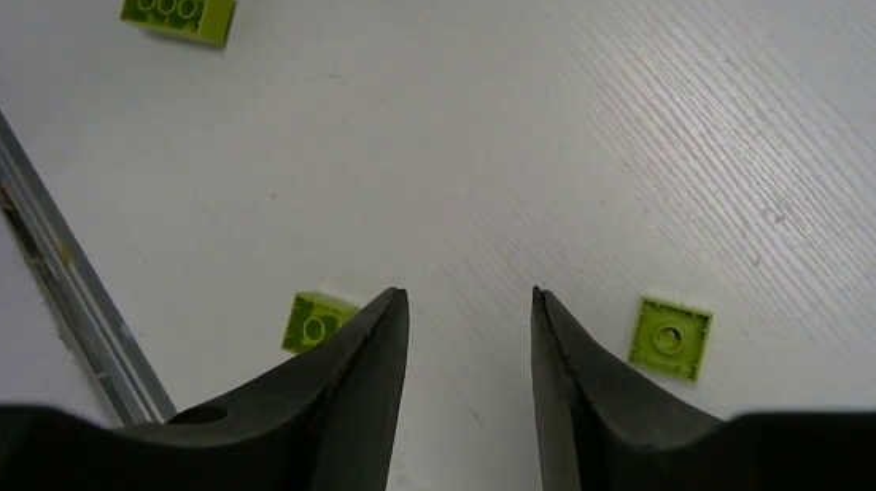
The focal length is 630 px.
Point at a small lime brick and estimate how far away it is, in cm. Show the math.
Pixel: (670, 337)
Edges: (635, 330), (705, 348)
Span in the image = sqrt((705 - 635)^2 + (348 - 330)^2) = 72 px
True span: about 3.2 cm
Depth = focal length * true span / span in the image = 630 * 3.2 / 72 = 28.0 cm
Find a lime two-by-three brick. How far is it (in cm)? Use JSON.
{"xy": [170, 7], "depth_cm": 38.0}
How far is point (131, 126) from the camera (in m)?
0.402
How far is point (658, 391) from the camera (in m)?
0.086
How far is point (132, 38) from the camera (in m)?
0.406
